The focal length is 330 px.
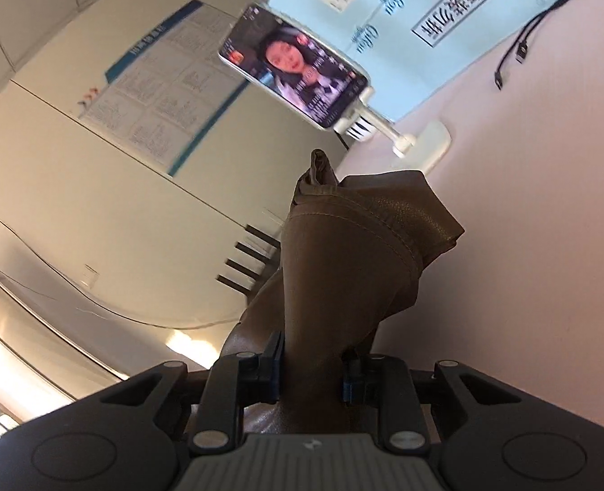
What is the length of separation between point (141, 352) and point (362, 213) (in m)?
1.592

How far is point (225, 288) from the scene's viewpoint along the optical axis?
62.39 inches

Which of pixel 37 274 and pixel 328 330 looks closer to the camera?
pixel 328 330

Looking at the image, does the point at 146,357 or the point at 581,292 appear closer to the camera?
the point at 581,292

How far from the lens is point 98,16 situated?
5.098ft

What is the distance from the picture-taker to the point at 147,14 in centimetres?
167.1

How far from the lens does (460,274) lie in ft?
0.601

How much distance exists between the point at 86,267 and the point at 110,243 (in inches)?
6.73

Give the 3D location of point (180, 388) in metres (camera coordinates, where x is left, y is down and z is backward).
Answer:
(0.032, 0.037, -0.079)

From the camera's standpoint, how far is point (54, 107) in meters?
1.408

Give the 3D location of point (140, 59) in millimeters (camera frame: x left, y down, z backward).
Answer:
(961, -1119, -1616)

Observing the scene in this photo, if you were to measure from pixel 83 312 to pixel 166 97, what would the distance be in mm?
1203

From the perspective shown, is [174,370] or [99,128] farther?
[99,128]

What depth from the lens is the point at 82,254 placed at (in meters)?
1.380

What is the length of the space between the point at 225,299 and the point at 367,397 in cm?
155.0

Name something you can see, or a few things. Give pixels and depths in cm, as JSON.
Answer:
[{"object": "brown leather garment", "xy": [354, 256], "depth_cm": 10.7}]

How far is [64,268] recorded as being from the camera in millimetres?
1337

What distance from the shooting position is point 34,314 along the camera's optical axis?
0.890 metres
